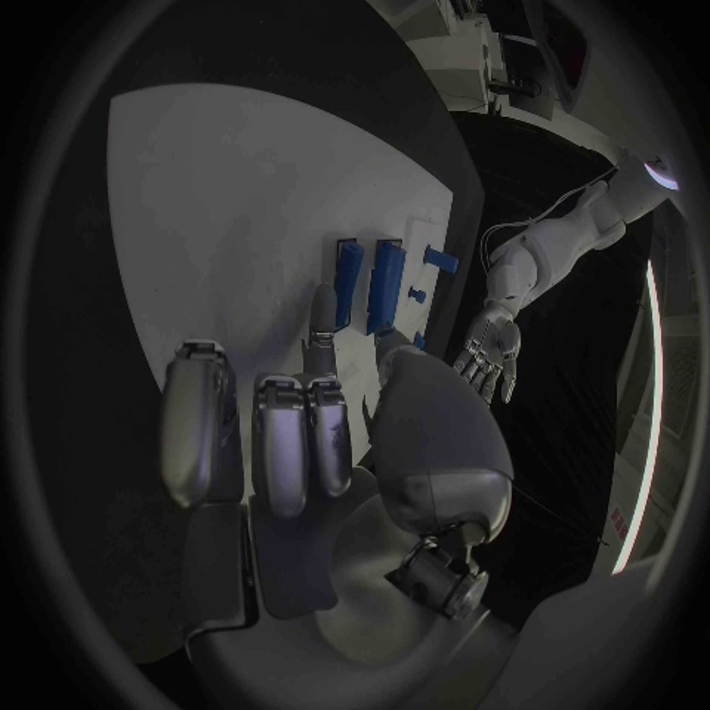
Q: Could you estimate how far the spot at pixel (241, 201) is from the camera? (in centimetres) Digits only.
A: 7.9
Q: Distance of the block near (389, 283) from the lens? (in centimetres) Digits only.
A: 15.4
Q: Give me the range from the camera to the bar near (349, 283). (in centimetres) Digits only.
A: 13.5
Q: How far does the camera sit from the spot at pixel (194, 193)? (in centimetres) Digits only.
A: 6.1
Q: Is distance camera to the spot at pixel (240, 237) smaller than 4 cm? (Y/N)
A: N.
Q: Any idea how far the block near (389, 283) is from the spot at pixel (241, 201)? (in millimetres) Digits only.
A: 114
